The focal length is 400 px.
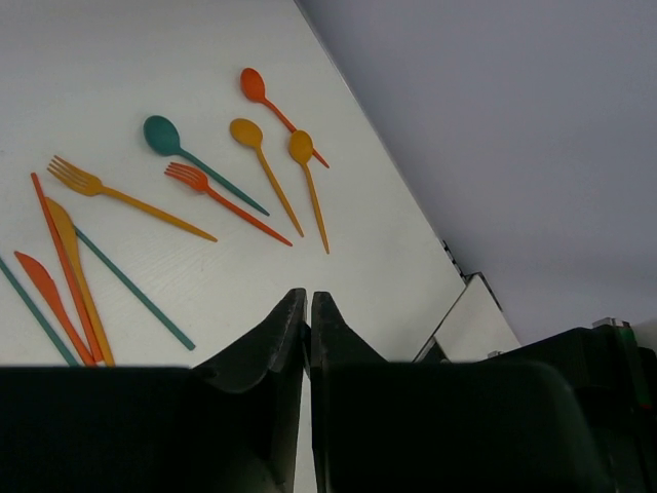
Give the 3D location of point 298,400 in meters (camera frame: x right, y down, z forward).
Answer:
(-0.008, 0.044, 0.118)

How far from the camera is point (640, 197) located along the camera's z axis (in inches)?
20.97

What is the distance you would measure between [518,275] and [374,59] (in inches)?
17.65

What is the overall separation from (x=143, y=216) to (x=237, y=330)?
0.527 ft

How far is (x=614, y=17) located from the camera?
460 millimetres

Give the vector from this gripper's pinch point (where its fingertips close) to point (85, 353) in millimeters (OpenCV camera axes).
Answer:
(-213, 75, 213)

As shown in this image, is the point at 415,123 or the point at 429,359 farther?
the point at 415,123

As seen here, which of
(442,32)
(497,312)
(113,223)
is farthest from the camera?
(497,312)

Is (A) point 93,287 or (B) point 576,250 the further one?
(B) point 576,250

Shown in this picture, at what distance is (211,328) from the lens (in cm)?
43.9

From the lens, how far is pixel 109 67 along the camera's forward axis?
437 mm

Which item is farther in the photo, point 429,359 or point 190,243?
point 429,359

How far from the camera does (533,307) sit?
0.719 m

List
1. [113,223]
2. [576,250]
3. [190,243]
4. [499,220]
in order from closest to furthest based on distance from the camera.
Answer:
[113,223] < [190,243] < [576,250] < [499,220]

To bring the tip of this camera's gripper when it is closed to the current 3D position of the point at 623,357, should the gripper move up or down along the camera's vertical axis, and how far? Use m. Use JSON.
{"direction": "down", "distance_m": 0.020}

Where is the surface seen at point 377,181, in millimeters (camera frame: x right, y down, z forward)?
(85, -116, 651)

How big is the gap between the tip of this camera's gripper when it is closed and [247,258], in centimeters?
34.6

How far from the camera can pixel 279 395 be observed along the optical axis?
0.264 feet

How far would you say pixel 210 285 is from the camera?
449 millimetres

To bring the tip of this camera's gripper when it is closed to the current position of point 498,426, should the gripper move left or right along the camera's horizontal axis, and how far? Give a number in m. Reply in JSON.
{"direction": "right", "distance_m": 0.019}

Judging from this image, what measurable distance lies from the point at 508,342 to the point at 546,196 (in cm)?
29.4

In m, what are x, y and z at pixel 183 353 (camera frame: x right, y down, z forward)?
(-0.147, 0.105, 0.414)

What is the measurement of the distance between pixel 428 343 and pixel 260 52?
50.2 centimetres

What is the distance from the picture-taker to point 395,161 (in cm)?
73.6

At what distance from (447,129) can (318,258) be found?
1.016 ft

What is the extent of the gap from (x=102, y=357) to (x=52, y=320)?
0.054 metres

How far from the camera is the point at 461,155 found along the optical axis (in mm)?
657
